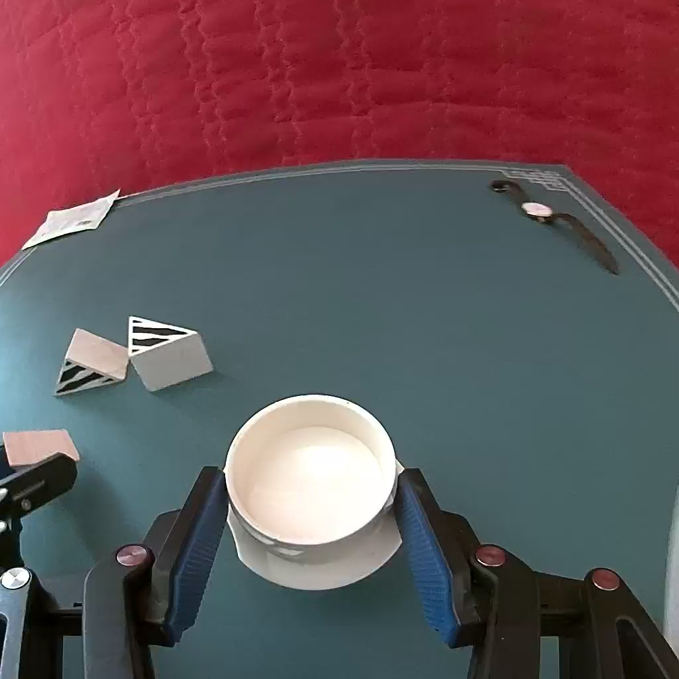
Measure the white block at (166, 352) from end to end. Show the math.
Real size ≈ 3.7 cm
Endpoints: (156, 321), (177, 382)
Size in the image = √((177 - 156)² + (382 - 321)²) = 65 px
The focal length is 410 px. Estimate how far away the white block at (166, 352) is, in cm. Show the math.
Depth = focal length × real size / size in the image = 410 × 3.7 / 65 = 23.3 cm
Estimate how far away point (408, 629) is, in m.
0.12
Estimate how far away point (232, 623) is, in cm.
13.4
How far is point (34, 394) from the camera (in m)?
0.24
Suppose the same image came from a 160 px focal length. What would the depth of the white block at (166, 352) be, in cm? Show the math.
Depth = focal length × real size / size in the image = 160 × 3.7 / 65 = 9.1 cm
